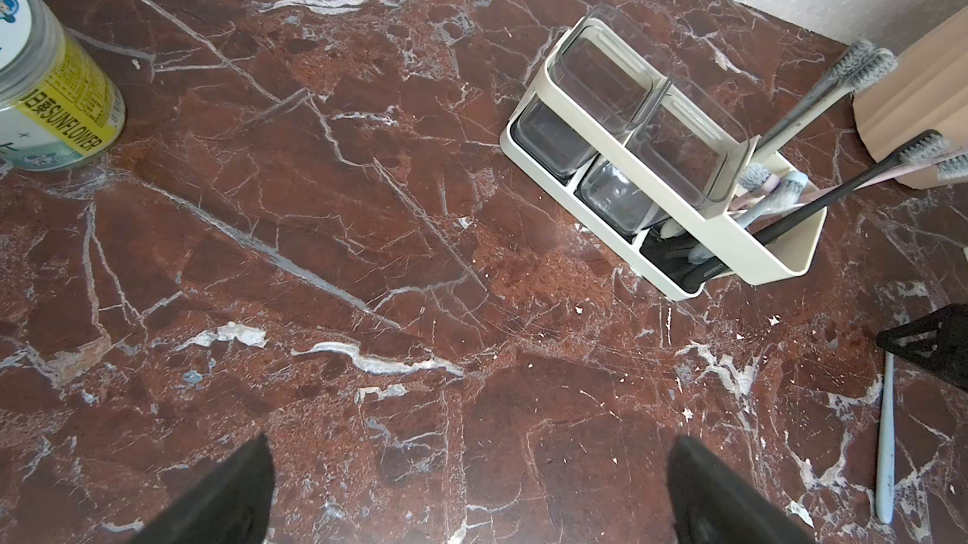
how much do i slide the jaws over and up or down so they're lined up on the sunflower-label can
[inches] left 9.5 inches, then up 2.5 inches
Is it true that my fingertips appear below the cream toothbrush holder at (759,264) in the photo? yes
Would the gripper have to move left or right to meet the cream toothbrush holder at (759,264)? right
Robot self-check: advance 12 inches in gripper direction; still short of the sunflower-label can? no
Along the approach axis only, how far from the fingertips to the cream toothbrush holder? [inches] around 7.0 inches
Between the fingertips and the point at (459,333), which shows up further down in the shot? the fingertips
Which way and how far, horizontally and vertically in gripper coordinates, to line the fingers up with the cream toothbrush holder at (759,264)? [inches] right 8.1 inches, then down 2.2 inches
